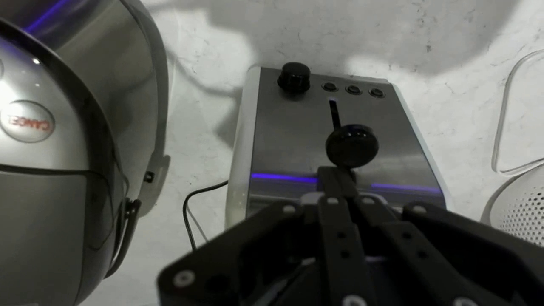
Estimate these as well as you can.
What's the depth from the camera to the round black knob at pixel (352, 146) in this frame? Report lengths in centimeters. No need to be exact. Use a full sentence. The round black knob at pixel (352, 146) has a depth from the camera of 19 cm.
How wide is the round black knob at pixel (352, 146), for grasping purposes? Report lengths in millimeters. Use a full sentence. A gripper closing on the round black knob at pixel (352, 146) needs an opening of about 32 mm.
